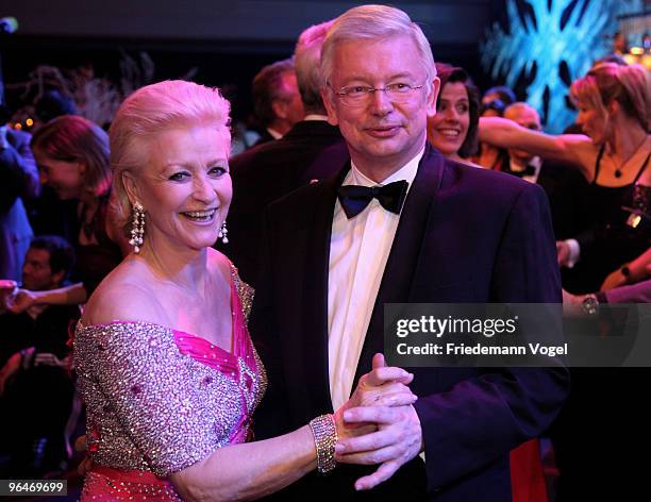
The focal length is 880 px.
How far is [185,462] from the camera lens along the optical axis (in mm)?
1657

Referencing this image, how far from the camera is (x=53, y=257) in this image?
4340 mm

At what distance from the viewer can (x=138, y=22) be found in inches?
380

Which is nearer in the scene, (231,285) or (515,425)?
(515,425)

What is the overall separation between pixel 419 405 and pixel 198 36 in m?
8.81

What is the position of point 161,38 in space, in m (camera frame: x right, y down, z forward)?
(-1.83, -2.36, 9.78)

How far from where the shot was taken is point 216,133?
183cm

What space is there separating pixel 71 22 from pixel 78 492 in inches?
275

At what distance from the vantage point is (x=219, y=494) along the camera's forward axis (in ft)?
5.43

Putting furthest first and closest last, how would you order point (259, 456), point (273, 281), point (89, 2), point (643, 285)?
point (89, 2) → point (643, 285) → point (273, 281) → point (259, 456)

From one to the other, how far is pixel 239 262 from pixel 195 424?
1.51 m

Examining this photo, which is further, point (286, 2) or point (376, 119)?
point (286, 2)

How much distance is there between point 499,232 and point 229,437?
2.34 ft

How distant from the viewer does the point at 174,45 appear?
390 inches

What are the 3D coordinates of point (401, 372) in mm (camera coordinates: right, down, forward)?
(138, 221, 1597)

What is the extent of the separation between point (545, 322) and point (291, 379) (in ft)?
1.73

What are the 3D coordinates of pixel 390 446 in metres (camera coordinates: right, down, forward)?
(0.12, 0.35, 1.58)

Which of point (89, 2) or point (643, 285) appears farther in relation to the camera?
point (89, 2)

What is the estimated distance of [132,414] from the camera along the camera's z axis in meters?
1.69

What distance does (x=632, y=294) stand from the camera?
290 cm

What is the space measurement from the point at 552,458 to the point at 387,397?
3.23 metres

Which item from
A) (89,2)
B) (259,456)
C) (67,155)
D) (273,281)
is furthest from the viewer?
(89,2)

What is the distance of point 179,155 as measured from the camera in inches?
69.9
